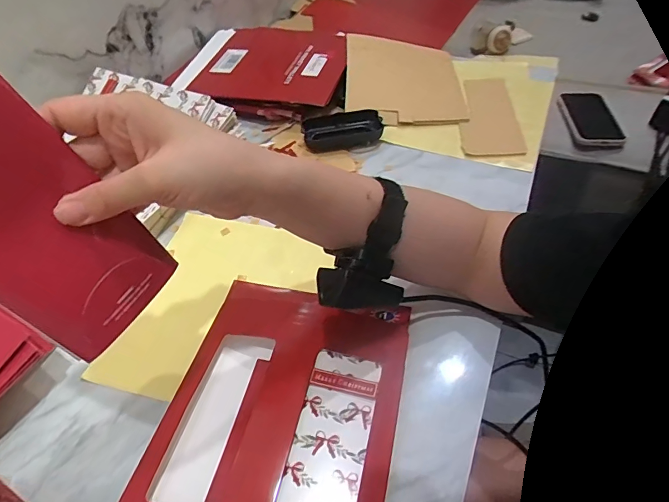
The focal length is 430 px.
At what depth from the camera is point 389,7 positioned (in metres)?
1.050

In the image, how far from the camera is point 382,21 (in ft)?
3.580

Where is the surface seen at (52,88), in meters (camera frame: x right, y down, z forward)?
(-0.367, -0.212, 0.556)

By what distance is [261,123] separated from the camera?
2.139 feet

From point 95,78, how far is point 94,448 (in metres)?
0.475

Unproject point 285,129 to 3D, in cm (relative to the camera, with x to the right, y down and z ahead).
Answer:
(-7.3, -17.9, 63.4)

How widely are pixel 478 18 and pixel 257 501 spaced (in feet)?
4.466

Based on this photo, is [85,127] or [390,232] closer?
[85,127]

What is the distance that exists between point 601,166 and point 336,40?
46.3 centimetres

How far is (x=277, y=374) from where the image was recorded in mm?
405

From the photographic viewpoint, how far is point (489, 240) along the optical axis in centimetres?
37.5

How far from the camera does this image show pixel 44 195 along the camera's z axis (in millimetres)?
245

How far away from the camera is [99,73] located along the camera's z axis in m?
0.586

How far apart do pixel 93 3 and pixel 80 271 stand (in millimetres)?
500

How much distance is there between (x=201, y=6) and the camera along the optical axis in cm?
76.1

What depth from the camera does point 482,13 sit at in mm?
1275

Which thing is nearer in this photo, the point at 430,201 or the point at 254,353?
the point at 430,201

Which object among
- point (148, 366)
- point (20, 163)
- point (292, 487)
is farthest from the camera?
point (148, 366)

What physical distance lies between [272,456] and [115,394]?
0.161 metres

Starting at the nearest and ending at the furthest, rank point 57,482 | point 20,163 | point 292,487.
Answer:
point 20,163, point 292,487, point 57,482

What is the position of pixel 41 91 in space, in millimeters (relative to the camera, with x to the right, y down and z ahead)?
(-375, -204, 547)

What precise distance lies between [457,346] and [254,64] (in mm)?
721

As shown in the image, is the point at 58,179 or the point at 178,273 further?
the point at 178,273
